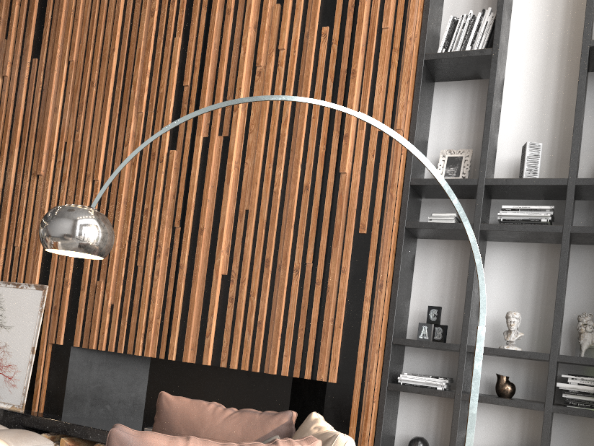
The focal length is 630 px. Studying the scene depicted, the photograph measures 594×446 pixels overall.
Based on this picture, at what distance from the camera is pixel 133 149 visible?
493 cm

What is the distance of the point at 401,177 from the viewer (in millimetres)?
4125

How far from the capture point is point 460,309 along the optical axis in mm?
4134

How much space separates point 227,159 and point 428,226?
150 cm

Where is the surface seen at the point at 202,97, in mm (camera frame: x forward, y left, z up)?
(4737, 680, 885)

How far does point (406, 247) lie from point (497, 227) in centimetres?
59

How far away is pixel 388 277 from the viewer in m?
3.98

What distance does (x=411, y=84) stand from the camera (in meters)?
4.23

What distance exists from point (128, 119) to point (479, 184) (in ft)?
8.73

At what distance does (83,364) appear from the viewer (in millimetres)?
4825

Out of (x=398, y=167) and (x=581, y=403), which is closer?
(x=581, y=403)

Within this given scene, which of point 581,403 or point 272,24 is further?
point 272,24

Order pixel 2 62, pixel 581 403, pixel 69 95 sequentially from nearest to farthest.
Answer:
pixel 581 403, pixel 69 95, pixel 2 62

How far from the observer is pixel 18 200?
5332 millimetres

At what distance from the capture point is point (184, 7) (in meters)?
5.00

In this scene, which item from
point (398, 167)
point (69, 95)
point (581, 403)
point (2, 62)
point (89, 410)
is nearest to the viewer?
point (581, 403)

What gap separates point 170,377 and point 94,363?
60cm

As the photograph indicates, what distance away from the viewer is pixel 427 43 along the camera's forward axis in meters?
4.35

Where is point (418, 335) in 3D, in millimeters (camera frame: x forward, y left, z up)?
(4013, -785, -720)

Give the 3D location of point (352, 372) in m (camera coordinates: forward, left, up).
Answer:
(3.83, -0.35, -0.92)

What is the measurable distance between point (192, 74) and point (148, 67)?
15.8 inches

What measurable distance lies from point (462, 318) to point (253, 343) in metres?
1.40

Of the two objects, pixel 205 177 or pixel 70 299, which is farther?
pixel 70 299
